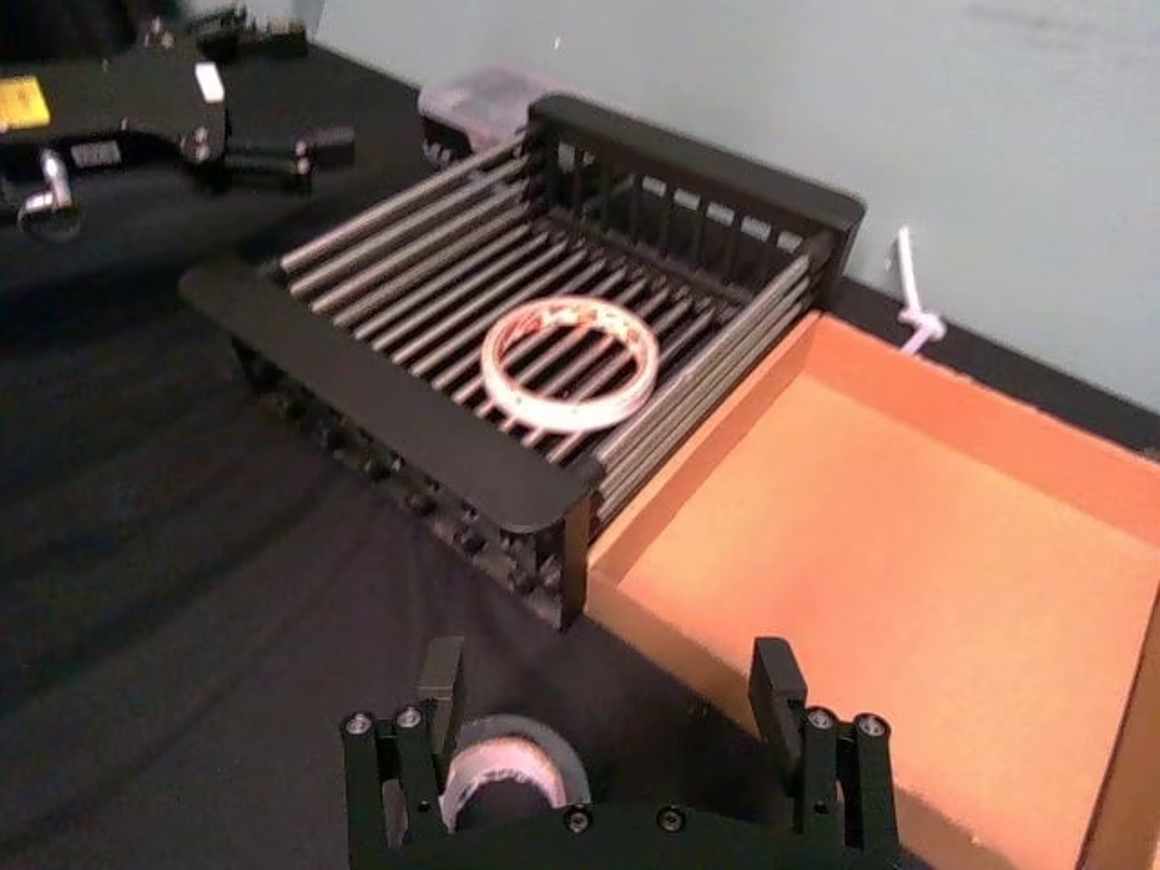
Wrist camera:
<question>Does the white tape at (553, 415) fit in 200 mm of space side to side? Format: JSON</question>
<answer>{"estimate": true}</answer>
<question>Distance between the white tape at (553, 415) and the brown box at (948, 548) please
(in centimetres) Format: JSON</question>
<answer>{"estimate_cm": 19.2}</answer>
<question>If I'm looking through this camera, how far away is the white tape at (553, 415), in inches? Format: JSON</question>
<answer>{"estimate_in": 13.6}</answer>
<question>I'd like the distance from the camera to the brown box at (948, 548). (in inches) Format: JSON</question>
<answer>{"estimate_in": 12.7}</answer>
